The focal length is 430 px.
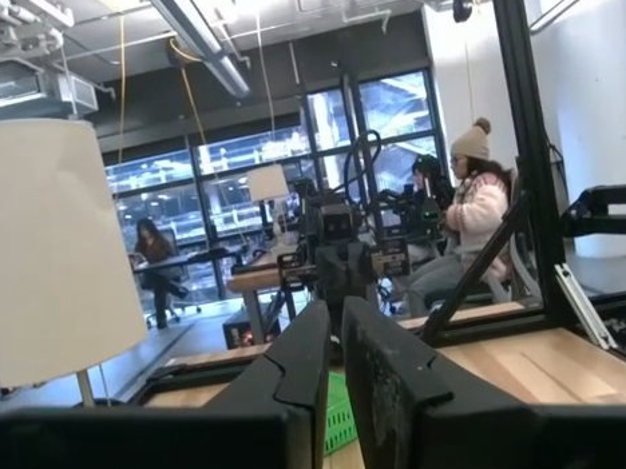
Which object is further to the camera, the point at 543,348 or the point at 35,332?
the point at 543,348

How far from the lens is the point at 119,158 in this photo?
4.491m

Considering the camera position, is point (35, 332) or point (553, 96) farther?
point (553, 96)

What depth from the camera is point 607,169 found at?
148.84 inches

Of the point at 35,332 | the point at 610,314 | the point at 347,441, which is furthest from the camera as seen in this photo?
the point at 610,314

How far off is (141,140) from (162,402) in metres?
4.261

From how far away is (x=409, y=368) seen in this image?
0.069 metres

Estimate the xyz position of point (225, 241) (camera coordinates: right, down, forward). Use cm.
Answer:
(-89.2, 6.9, 437.2)

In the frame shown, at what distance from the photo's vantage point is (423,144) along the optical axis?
4316 millimetres

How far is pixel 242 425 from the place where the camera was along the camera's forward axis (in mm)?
34

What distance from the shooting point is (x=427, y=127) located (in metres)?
4.319

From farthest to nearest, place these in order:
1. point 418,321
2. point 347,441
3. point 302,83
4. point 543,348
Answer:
1. point 302,83
2. point 418,321
3. point 543,348
4. point 347,441

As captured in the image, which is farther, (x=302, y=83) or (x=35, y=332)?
(x=302, y=83)

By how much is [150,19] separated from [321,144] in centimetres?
196.9

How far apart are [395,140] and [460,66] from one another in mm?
890

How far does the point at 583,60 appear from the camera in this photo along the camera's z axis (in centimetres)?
381.2

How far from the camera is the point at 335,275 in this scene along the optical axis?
56.0 centimetres

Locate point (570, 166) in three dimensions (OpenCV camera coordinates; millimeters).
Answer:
(2311, -612, 3955)

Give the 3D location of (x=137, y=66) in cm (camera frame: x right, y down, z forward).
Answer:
(-184.2, -176.1, 447.1)

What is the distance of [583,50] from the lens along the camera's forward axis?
380.9cm

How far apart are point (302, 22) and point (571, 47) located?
243.6 centimetres

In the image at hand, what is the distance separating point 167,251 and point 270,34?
242.9cm

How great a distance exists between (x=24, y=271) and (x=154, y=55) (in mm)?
4620
